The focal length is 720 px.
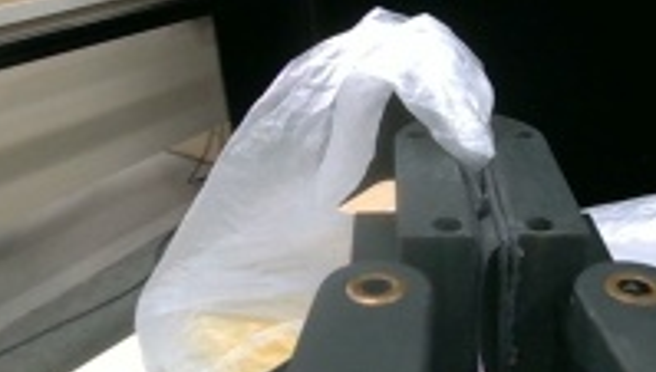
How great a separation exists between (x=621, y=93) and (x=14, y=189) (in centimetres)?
135.3

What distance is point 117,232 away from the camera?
2.198 meters

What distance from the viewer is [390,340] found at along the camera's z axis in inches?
2.46

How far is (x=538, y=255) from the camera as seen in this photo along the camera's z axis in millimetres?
77

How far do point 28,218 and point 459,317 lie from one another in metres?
2.321

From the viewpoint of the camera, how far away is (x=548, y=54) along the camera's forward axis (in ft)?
4.744

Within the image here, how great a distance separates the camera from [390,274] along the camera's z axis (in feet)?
0.237

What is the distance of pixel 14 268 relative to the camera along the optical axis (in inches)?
79.63

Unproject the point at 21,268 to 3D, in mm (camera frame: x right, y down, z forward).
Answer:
(-814, 216, 2024)

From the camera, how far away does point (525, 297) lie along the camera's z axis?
79 mm

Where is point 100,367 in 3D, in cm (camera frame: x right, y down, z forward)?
(-17.0, 13.6, 57.2)

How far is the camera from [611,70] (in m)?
1.370

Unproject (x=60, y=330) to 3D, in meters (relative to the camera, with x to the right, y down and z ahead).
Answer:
(-0.629, 0.341, 1.800)

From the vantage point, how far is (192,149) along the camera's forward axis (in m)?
2.609
